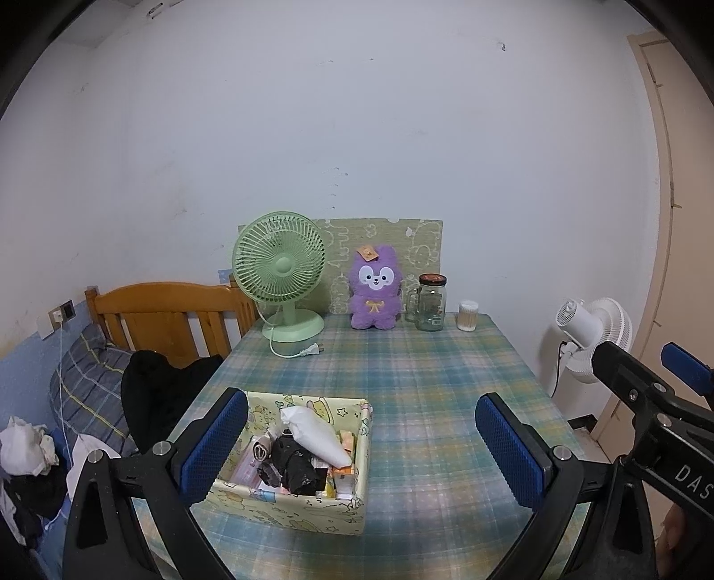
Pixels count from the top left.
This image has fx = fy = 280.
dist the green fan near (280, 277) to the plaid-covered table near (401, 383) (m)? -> They're about 0.336 metres apart.
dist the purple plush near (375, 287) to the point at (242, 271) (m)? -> They're about 0.330 metres apart.
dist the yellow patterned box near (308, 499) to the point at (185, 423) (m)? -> They're about 0.336 metres apart.
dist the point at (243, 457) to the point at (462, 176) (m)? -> They're about 0.817 metres apart.
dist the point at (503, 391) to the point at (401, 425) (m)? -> They're about 0.222 metres apart.
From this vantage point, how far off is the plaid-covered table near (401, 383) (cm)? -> Close to 52.5 centimetres.
